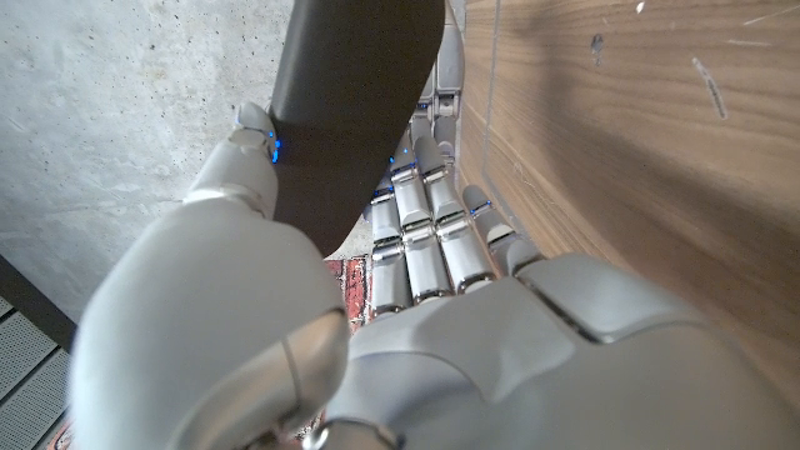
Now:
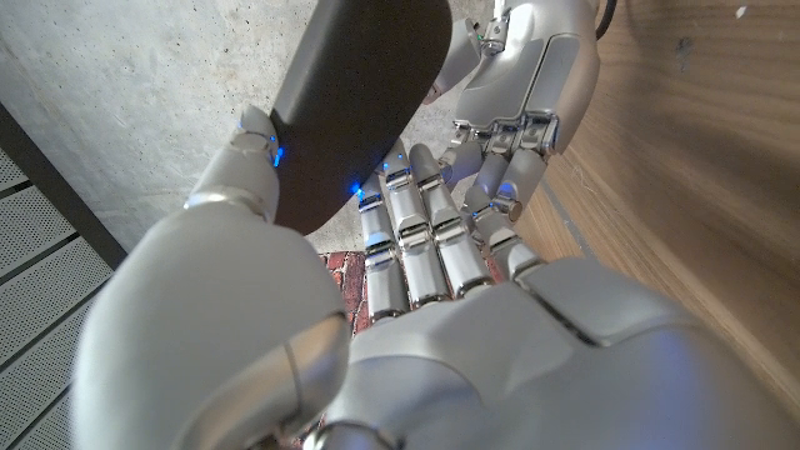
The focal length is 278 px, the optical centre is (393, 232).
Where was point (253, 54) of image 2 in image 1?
[184, 52]
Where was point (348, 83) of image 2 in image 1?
moved
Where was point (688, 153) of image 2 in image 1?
[607, 140]
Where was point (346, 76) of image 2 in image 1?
moved
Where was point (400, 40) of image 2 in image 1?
moved
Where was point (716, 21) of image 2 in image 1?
[621, 17]
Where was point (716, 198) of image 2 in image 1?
[633, 180]
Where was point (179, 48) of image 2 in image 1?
[92, 41]
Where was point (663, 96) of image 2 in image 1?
[584, 90]
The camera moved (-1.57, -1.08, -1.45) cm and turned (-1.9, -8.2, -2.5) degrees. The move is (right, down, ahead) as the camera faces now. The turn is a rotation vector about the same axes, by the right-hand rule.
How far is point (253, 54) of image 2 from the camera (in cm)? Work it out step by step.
Same point in image 1: (184, 52)
Lens distortion: small, but non-square pixels can throw off triangulation
Depth ≈ 82.6 cm
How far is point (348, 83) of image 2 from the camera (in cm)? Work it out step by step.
Same point in image 1: it moved, so can't triangulate
Depth ≈ 10.8 cm
